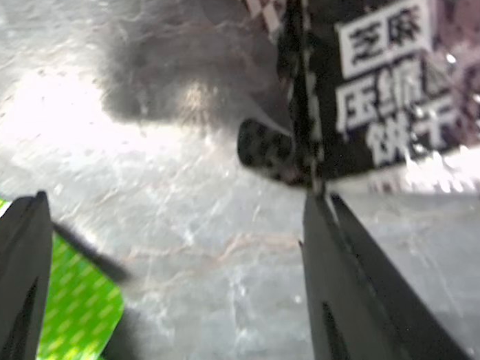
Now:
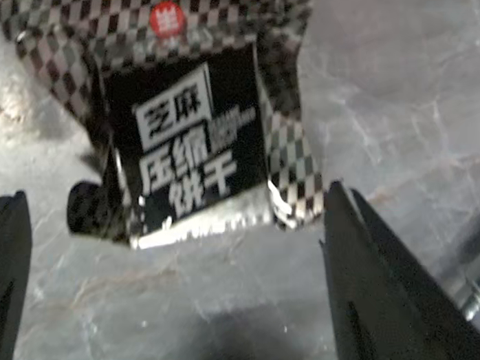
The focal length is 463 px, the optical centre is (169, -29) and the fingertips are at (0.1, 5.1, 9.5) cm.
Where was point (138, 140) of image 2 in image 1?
[338, 64]
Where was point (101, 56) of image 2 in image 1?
out of view
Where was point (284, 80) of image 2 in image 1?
out of view
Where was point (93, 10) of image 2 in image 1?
out of view
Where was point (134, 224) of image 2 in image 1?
[321, 164]
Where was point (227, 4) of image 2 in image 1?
out of view
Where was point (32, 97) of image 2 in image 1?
[208, 17]
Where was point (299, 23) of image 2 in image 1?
out of view
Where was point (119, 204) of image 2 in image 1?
[305, 138]
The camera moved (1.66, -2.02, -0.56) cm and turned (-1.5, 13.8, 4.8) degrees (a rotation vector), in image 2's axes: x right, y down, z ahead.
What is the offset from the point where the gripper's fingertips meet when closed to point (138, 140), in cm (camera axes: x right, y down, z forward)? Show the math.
In image 1: (338, 64)
Lens distortion: small
Corrected for the turn = (338, 64) rotated by (1.5, -13.8, -4.8) degrees = (225, 37)
Disparity in y = 37 - 140 = -103 px
Pixels from centre = 37 - (-29) = 66 px
Depth = (focal length * move down - pixels from centre * move ahead) / disparity = (463 * (-2.02) - 66 * (-0.56)) / (-103) = (-935.26 - (-36.96)) / (-103) = -898.3 / (-103) = 8.7 cm
Right of the camera: about -0.6 cm
Down from the camera: about 3.0 cm
From the fingertips = (right, down, depth) - fingertips = (-0.6, 3.0, 8.7) - (0.1, 5.1, 9.5) = (-0.7, -2.1, -0.8) cm
Would closing now pinch that exact spot? no
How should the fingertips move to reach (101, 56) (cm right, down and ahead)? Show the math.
In image 1: out of view, so can't triangulate
Estimated depth: about 9.4 cm
Right of the camera = (x - centre x) * depth / focal length = (101 - 169) * 9.4 / 463 = -1.4 cm
Down from the camera = (y - centre y) * depth / focal length = (56 - (-29)) * 9.4 / 463 = 1.7 cm
From the fingertips = (right, down, depth) - fingertips = (-1.4, 1.7, 9.4) - (0.1, 5.1, 9.5) = (-1.5, -3.4, -0.1) cm
Would closing now pinch that exact spot? no
